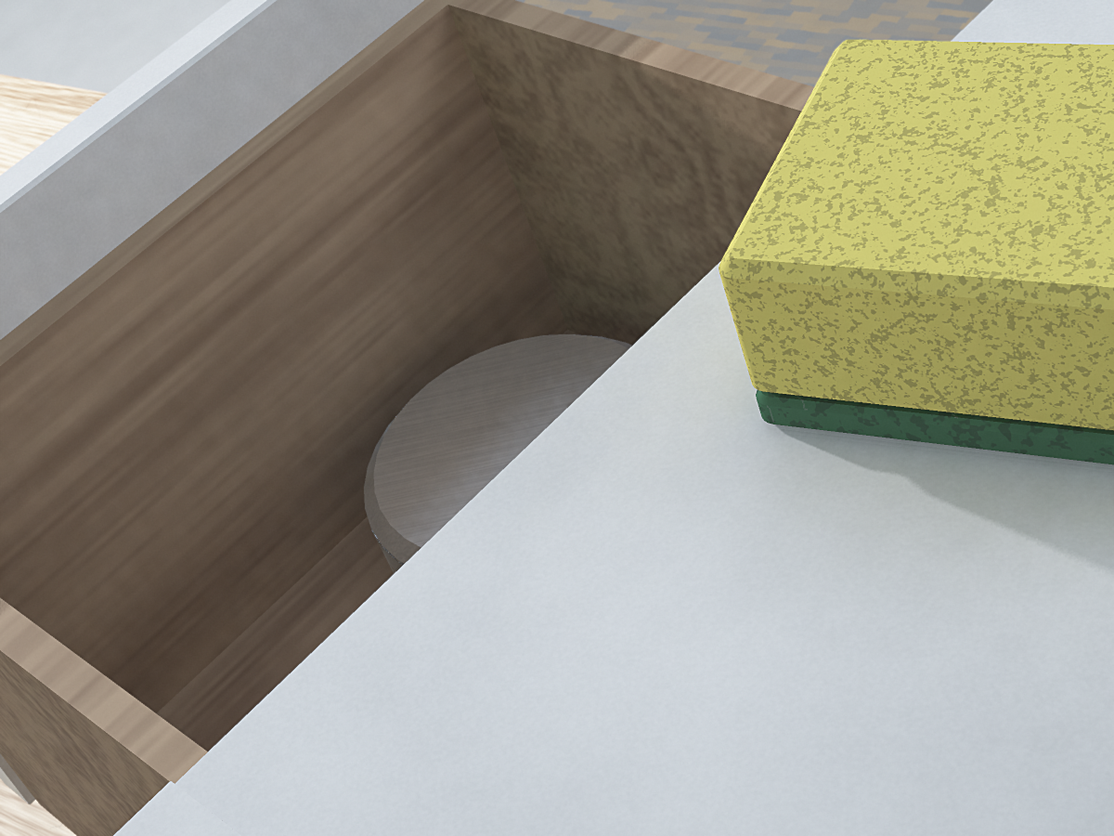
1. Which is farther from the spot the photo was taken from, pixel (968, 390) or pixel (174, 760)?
pixel (174, 760)
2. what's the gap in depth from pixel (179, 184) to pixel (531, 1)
237.0 cm
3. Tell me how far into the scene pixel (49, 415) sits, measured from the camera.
46.2 cm
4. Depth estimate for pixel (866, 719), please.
26.3 cm
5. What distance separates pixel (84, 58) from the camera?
211.8 cm
